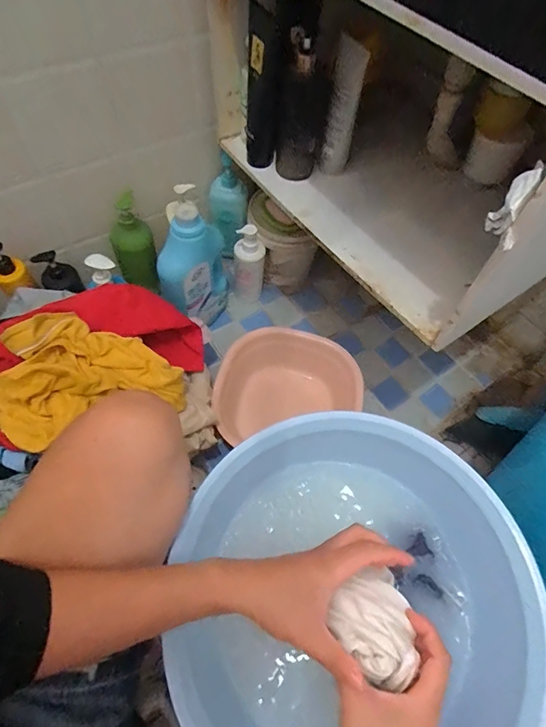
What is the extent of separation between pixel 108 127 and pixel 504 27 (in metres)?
0.708

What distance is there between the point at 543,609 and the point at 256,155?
0.763 metres

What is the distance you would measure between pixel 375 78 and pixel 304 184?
0.285 m

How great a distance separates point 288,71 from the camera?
0.608 meters

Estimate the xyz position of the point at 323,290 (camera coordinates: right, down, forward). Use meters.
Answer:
(0.129, -0.185, 1.030)

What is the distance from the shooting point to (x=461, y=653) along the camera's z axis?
1.594 feet

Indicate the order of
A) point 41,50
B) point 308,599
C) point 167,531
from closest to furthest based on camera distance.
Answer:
point 308,599
point 167,531
point 41,50

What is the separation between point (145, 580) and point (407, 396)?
2.373ft

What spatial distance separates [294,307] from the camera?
1.043 m

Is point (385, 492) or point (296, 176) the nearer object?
point (385, 492)

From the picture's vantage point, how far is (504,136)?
2.307 feet

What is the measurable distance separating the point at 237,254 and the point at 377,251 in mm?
339

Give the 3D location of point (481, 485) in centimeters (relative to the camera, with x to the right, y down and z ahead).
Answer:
(25.0, 14.6, 48.7)

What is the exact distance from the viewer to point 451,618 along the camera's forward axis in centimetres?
50.6

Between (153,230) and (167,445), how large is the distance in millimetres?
695

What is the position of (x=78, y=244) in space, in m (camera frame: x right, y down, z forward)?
(-0.412, -0.253, 0.861)

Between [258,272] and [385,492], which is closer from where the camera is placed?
[385,492]

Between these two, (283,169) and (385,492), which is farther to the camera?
(283,169)

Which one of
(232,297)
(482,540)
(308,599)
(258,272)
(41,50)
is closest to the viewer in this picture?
(308,599)

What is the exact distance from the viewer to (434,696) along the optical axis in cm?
30.8

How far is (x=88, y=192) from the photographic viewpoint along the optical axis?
0.779 meters

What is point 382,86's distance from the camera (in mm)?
798

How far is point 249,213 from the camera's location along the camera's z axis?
0.954m
